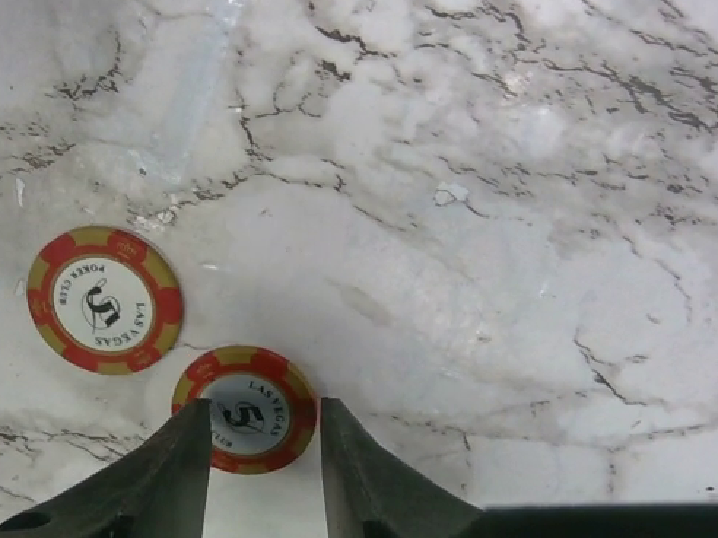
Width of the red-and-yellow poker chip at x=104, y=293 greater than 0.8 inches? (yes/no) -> yes
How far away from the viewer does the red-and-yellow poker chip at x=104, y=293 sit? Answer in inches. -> approx. 5.8 inches
